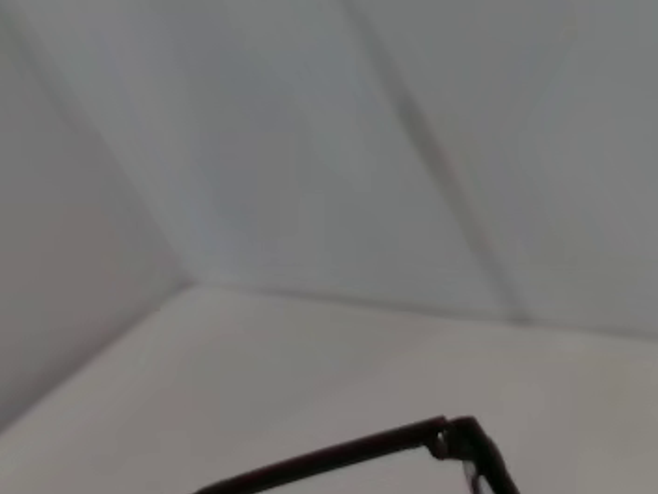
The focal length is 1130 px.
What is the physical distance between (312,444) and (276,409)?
0.198 ft

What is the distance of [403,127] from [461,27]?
0.321ft

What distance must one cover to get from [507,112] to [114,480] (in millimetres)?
358

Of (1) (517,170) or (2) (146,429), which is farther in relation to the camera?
(2) (146,429)

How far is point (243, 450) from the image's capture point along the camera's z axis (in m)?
0.691

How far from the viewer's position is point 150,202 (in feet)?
3.097

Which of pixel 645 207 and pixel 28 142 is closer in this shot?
pixel 645 207

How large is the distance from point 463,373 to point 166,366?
285mm

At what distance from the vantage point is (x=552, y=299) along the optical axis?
64.1 centimetres

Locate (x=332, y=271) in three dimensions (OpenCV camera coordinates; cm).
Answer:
(0.3, 1.7, 80.7)

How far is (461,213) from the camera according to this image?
2.137ft

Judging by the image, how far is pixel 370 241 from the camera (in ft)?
2.443

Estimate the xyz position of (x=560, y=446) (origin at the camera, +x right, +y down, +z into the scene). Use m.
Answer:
(0.114, 0.098, 0.556)

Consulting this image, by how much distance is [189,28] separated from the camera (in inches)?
28.75

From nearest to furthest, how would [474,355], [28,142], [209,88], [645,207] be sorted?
[645,207]
[474,355]
[209,88]
[28,142]

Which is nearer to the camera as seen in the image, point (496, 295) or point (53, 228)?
point (496, 295)

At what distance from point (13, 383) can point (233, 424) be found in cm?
28.9

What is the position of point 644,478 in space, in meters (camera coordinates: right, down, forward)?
(0.143, 0.105, 0.514)

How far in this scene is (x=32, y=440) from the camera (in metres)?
0.850

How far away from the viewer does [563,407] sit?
0.581m

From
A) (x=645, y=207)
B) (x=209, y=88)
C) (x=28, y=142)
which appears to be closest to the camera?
(x=645, y=207)

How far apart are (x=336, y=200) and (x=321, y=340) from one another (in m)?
0.099

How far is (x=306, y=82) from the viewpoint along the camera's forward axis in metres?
0.679
